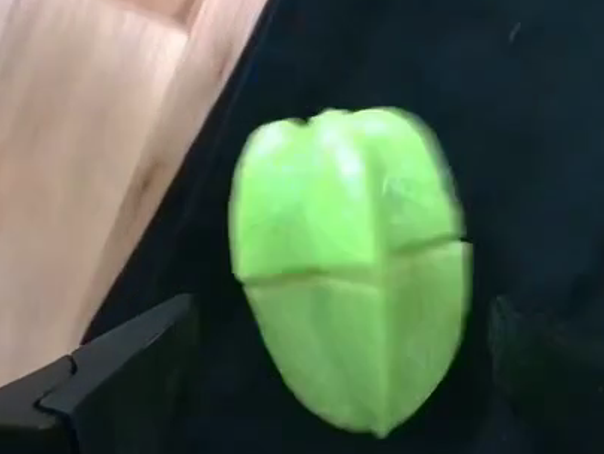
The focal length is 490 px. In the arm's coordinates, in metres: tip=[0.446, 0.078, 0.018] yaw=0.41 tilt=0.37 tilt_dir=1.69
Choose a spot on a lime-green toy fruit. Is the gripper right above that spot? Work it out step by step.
Lime-green toy fruit: at (349, 262)
Where the gripper would land: (353, 319)
Offset right in the image ≈ -0.004 m
Offset up in the image ≈ 0.014 m
Image right, in the arm's axes = (cos(yaw), sin(yaw)) = (cos(0.41), sin(0.41)) = (0.917, 0.399)
Image up, in the arm's axes = (-sin(yaw), cos(yaw)) = (-0.399, 0.917)
Move = offset right × image right + offset up × image up = -0.004 × (0.917, 0.399) + 0.014 × (-0.399, 0.917) = (-0.009, 0.011) m
Target = tip + move = (0.446, 0.078) + (-0.009, 0.011) = (0.437, 0.089) m
Distance to move = √((-0.009)² + 0.011²) = 0.014 m
Lined up (within 0.02 m)? 0.014 < 0.02, so yes
